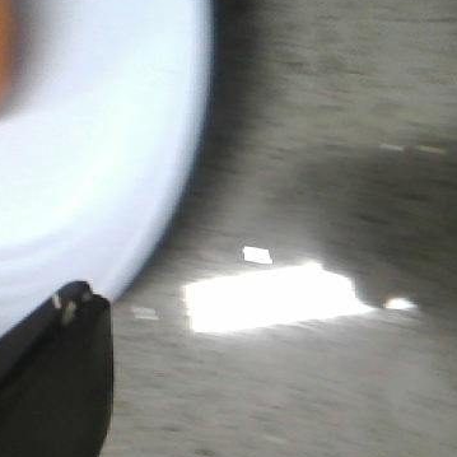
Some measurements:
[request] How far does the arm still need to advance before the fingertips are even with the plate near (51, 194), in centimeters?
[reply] 11.3
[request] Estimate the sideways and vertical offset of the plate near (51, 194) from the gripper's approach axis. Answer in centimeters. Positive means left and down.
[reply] 8.5, 2.5
